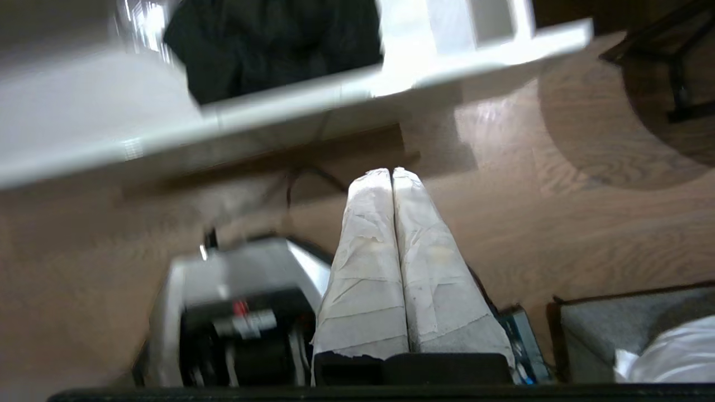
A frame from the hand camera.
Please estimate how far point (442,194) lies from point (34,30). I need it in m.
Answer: A straight line from point (442,194) to point (34,30) would be 0.824 m long.
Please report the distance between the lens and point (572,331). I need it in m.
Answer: As far as I can tell, point (572,331) is 0.734 m from the camera.
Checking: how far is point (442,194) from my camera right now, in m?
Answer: From where the picture was taken, point (442,194) is about 0.881 m away.
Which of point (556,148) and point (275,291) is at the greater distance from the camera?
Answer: In this photo, of point (556,148) and point (275,291), the more distant one is point (556,148).
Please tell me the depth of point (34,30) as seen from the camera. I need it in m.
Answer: The range from the camera to point (34,30) is 0.561 m.
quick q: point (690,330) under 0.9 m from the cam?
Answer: yes
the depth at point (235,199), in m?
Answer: Point (235,199) lies at roughly 0.944 m from the camera.
